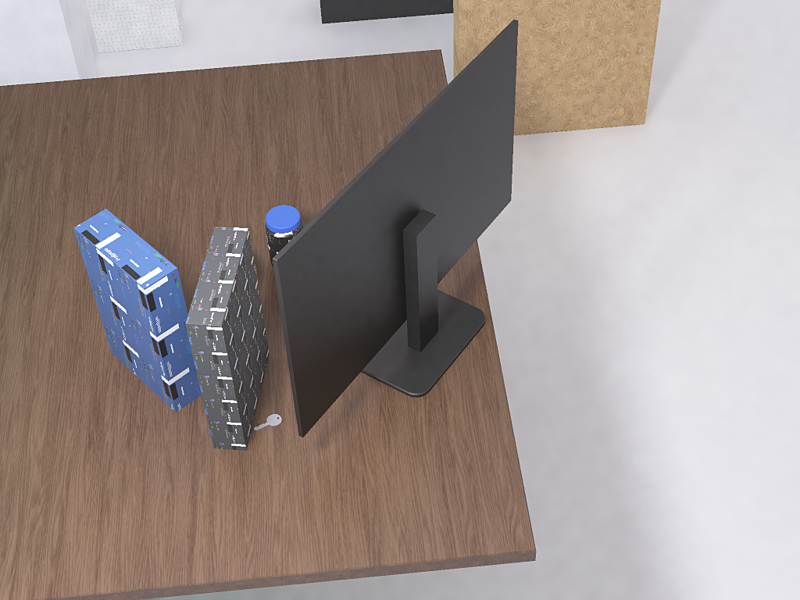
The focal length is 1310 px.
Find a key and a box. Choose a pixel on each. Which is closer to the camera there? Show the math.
Key: at (270, 422), depth ≈ 209.3 cm
Box: at (229, 337), depth ≈ 189.4 cm
Compare the depths: 189.4 < 209.3
Closer to the camera: box
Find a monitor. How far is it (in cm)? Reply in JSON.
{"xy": [401, 245], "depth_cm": 200.6}
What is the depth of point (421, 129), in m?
1.91
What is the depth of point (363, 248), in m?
1.90
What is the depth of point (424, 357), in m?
2.17
